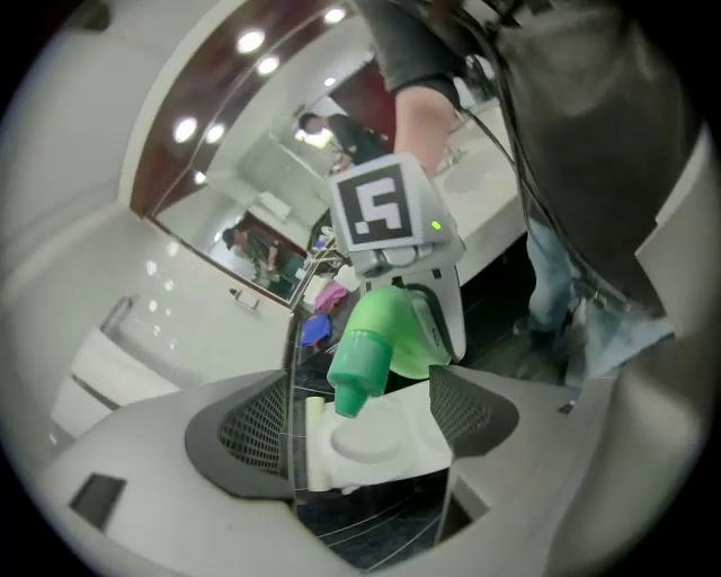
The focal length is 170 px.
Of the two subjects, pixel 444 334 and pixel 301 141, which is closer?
pixel 444 334

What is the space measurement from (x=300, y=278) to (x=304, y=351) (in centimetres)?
48.8

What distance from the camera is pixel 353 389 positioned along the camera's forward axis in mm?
75

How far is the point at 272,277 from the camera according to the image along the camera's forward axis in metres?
1.046

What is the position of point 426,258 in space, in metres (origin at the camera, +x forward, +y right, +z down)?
(0.137, 0.058, -0.023)

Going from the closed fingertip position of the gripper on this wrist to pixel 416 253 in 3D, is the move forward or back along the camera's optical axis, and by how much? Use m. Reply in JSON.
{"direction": "forward", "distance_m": 0.022}

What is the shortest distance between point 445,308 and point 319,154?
253.7cm

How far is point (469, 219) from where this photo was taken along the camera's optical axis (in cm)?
52.7

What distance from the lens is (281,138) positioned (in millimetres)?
1670

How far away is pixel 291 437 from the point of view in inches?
21.82

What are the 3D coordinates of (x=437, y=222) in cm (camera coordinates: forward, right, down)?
(10.1, 5.2, -4.1)

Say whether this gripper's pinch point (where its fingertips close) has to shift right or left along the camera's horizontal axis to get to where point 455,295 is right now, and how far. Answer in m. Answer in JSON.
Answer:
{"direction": "right", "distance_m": 0.077}

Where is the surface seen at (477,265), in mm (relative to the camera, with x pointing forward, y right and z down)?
(590, 471, -82)

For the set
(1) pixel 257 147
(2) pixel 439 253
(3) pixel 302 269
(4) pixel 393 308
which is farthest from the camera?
(1) pixel 257 147

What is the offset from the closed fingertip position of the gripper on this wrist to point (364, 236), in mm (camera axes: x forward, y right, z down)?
(17, -3, -92)

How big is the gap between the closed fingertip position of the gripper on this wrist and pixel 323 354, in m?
0.774

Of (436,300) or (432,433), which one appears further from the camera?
(432,433)

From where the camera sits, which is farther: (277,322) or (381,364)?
(277,322)

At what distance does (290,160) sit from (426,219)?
248.1 centimetres

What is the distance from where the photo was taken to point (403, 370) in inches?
4.67

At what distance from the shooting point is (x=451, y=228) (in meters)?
0.103

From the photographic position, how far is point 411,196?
0.098 meters

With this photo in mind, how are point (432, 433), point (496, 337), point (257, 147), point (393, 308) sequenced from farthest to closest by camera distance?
point (257, 147)
point (496, 337)
point (432, 433)
point (393, 308)

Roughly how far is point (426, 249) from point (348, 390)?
115 mm

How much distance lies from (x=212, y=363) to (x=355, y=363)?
0.793 meters

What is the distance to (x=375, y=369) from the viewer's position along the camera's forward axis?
3.11 inches

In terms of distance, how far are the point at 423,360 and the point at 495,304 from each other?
1.112m
